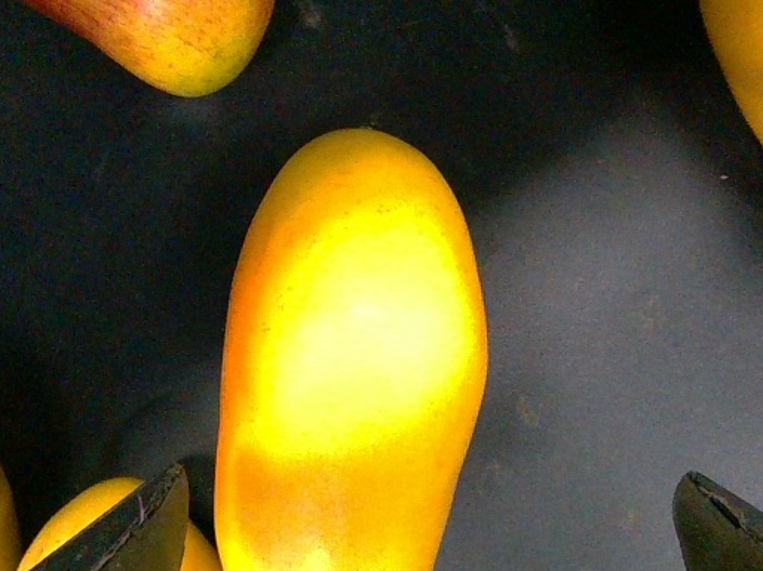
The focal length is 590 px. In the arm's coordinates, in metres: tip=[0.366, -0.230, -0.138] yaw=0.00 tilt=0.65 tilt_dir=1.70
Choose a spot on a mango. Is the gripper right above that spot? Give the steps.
Mango: at (354, 396)
Going straight down, the gripper lands at: (429, 481)
Error right in the image ≈ -0.014 m
Error up in the image ≈ 0.016 m
Image right, in the arm's axes = (cos(yaw), sin(yaw)) = (cos(0.00), sin(0.00)) = (1.000, 0.000)
Image up, in the arm's axes = (-sin(yaw), cos(yaw)) = (0.000, 1.000)
Move = error right × image right + error up × image up = -0.014 × (1.000, 0.000) + 0.016 × (0.000, 1.000) = (-0.014, 0.016) m
Target = tip + move = (0.366, -0.230) + (-0.014, 0.016) = (0.352, -0.214) m
Distance to move = √((-0.014)² + 0.016²) = 0.021 m
Lined up (within 0.02 m)? 0.021 ≥ 0.02, so no
